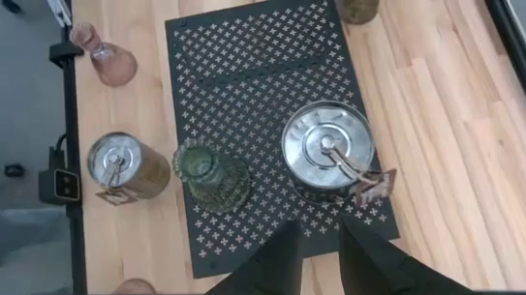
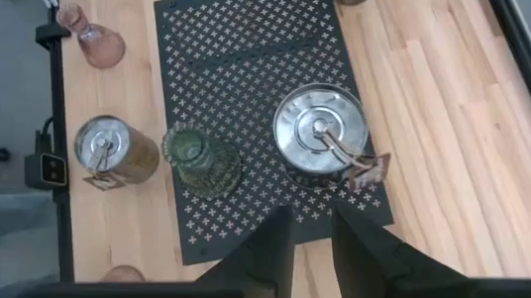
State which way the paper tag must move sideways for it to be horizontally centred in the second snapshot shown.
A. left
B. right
A. left
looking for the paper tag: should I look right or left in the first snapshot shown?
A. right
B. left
A. right
